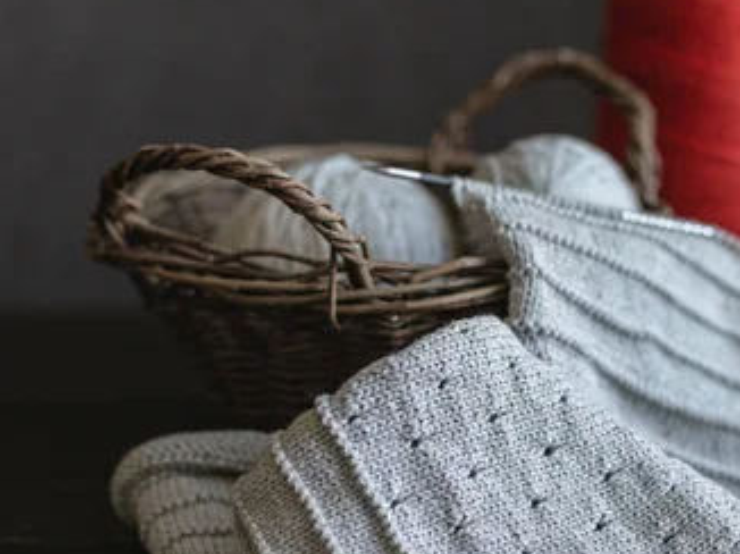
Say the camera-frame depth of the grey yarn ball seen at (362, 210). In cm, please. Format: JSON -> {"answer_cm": 115.8}
